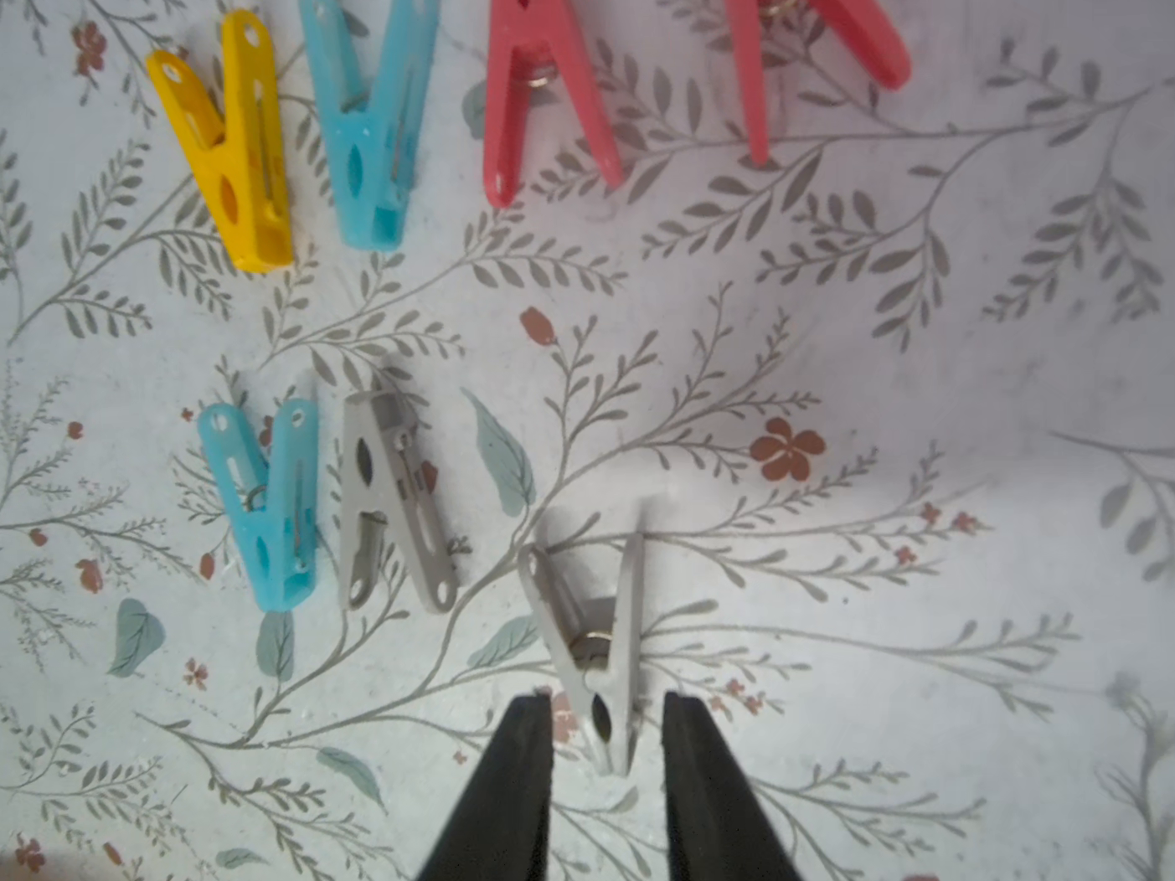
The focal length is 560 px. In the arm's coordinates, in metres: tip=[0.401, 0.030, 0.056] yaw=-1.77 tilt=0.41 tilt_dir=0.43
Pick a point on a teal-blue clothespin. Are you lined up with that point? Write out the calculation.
Teal-blue clothespin: pixel (373, 137)
Going straight down, the gripper lands at: (654, 604)
Error right in the picture ≈ -0.063 m
Error up in the picture ≈ 0.104 m
Picture right, in the arm's axes = (cos(yaw), sin(yaw)) = (cos(-1.77), sin(-1.77)) = (-0.198, -0.980)
Picture up, in the arm's axes = (-sin(yaw), cos(yaw)) = (0.980, -0.198)
Move = error right · picture right + error up · picture up = -0.063 · (-0.198, -0.980) + 0.104 · (0.980, -0.198) = (0.114, 0.041) m
New position = tip + move = (0.401, 0.030) + (0.114, 0.041) = (0.515, 0.071) m
Length of the move = √(0.114² + 0.041²) = 0.121 m
Lined up (within 0.02 m)? 0.121 ≥ 0.02, so no
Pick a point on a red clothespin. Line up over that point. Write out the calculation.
Red clothespin: pixel (536, 39)
Going straight down, the gripper lands at: (654, 604)
Error right in the picture ≈ -0.023 m
Error up in the picture ≈ 0.119 m
Picture right, in the arm's axes = (cos(yaw), sin(yaw)) = (cos(-1.77), sin(-1.77)) = (-0.198, -0.980)
Picture up, in the arm's axes = (-sin(yaw), cos(yaw)) = (0.980, -0.198)
Move = error right · picture right + error up · picture up = -0.023 · (-0.198, -0.980) + 0.119 · (0.980, -0.198) = (0.121, -0.001) m
New position = tip + move = (0.401, 0.030) + (0.121, -0.001) = (0.522, 0.029) m
Length of the move = √(0.121² + (-0.001)²) = 0.121 m
Lined up already (within 0.02 m)? 0.121 ≥ 0.02, so no
